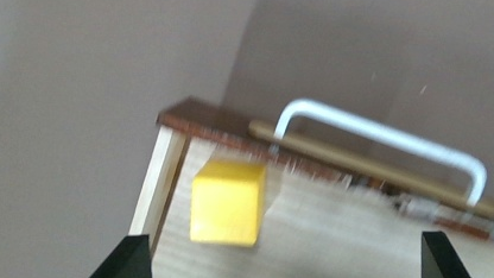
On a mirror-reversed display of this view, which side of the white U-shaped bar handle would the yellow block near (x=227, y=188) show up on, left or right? right
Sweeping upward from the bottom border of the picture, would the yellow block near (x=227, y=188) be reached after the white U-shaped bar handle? no
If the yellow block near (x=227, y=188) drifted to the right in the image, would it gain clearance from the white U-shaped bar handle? no
